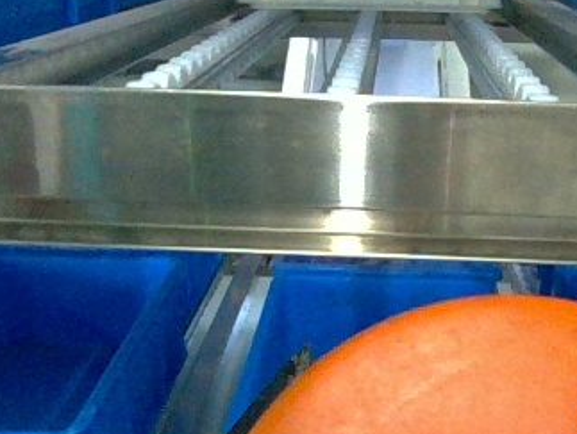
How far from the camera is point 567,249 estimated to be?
1.364 ft

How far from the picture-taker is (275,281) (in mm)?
1043

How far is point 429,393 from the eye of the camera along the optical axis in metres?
0.08

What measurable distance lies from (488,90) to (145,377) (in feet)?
1.90

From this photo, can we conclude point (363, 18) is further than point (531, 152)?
Yes

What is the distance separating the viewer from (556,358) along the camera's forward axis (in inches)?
2.97

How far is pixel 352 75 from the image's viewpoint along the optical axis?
60.2cm

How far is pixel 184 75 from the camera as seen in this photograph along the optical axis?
636 millimetres

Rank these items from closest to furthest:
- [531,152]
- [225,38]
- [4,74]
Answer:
[531,152] → [4,74] → [225,38]

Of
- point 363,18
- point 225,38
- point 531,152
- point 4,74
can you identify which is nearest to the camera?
point 531,152

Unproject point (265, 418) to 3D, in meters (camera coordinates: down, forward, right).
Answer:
(0.023, 0.082, -0.002)

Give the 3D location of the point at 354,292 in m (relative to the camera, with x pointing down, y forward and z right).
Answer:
(0.112, 1.063, 0.099)

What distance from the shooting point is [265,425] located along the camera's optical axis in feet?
0.27

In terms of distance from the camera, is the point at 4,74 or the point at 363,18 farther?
the point at 363,18

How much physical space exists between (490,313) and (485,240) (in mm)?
354

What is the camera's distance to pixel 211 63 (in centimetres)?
72.1

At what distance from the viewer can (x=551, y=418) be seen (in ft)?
0.23

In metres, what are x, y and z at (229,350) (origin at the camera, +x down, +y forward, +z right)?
(0.211, 1.142, -0.090)

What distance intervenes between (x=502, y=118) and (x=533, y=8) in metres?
0.61

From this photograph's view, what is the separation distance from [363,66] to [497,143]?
0.29 metres

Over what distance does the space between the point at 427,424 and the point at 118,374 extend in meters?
0.83
